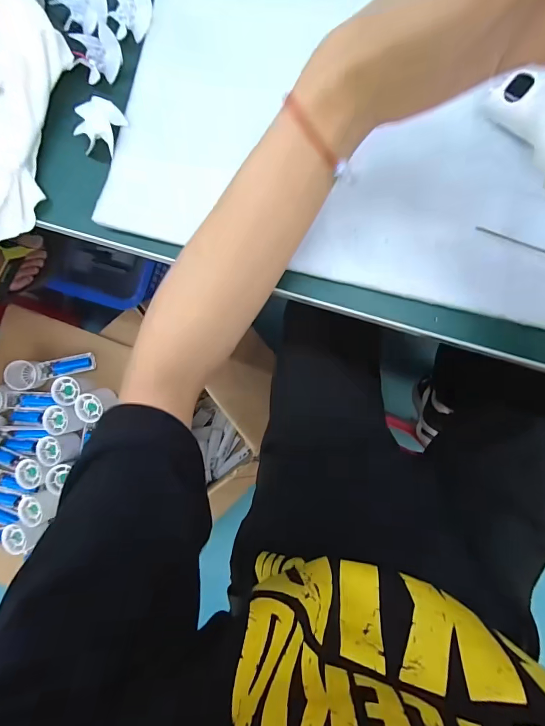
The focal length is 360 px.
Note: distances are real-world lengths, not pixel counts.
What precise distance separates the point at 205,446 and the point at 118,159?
2.548 ft

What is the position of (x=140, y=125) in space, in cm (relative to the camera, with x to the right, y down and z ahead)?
(-10.2, -18.4, 28.1)

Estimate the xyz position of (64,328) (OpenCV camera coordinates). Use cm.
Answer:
(-49.9, -8.3, 87.8)

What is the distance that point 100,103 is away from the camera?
0.876 feet

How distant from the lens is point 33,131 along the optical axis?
28.0 centimetres

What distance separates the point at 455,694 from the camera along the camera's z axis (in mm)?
215

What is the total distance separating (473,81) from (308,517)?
17.49 inches

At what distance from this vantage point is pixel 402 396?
893 millimetres

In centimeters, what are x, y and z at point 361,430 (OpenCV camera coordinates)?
(11.9, 9.0, 48.3)

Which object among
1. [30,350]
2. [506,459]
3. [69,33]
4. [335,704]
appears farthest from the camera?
[30,350]

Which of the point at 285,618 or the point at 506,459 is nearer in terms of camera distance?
the point at 285,618

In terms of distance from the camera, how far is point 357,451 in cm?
48.1

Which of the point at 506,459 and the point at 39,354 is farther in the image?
the point at 39,354

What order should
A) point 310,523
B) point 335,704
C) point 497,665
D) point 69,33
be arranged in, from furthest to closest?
point 310,523 > point 69,33 > point 497,665 > point 335,704

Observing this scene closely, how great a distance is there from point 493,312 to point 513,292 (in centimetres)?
1.7

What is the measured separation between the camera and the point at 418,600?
0.26 meters

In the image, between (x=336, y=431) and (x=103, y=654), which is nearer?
(x=103, y=654)

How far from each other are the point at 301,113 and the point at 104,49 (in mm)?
213

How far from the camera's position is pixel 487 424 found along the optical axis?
0.41 metres

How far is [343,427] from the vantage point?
1.594 feet

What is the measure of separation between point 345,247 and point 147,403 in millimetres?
172

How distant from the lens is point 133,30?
10.99 inches

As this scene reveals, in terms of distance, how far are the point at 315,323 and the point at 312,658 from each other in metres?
0.34
